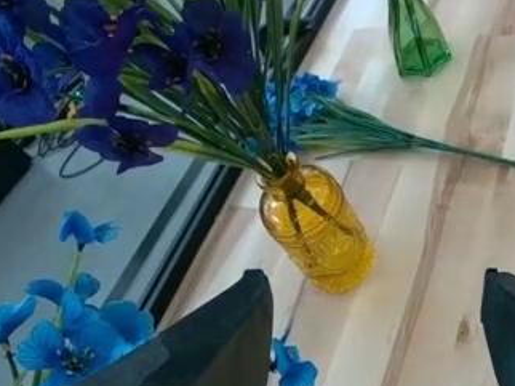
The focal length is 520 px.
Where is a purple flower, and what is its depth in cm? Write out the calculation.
Location: (123, 141)
Endpoints: (83, 144), (168, 144)
Size in the image = 168 − 83 = 85 px
Actual size ≈ 2.9 cm
Distance = focal length × actual size ÷ size in the image = 520 × 2.9 ÷ 85 = 17.7 cm
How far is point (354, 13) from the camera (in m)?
0.673
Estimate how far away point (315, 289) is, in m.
0.444
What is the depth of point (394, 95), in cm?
55.2
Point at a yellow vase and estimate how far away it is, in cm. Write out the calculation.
Location: (307, 215)
Endpoints: (287, 251), (346, 202)
Size in the image = √((346 − 287)² + (251 − 202)²) = 77 px
Actual size ≈ 5.8 cm
Distance = focal length × actual size ÷ size in the image = 520 × 5.8 ÷ 77 = 39.2 cm
